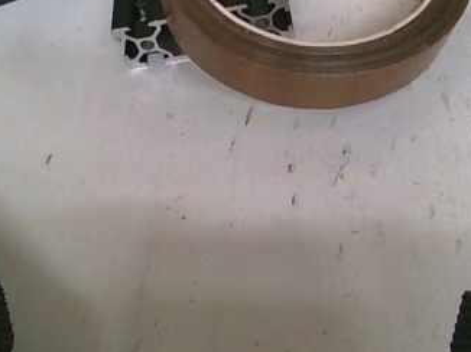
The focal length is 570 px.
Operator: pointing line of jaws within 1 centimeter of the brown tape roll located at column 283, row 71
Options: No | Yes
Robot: No
